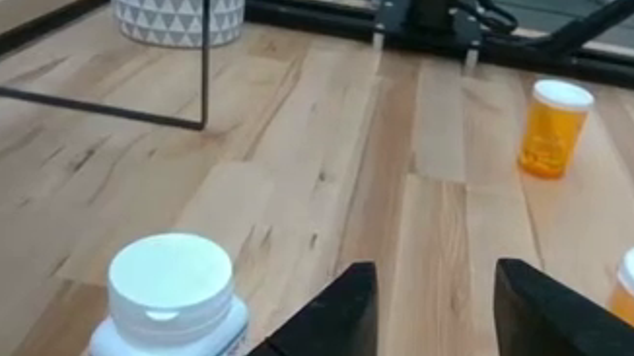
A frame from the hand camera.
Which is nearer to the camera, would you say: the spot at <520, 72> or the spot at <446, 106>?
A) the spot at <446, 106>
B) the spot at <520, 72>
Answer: A
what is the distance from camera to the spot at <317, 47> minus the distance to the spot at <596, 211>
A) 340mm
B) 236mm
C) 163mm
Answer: B
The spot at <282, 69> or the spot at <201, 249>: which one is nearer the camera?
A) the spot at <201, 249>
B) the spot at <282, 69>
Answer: A
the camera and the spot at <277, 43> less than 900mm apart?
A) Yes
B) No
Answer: A
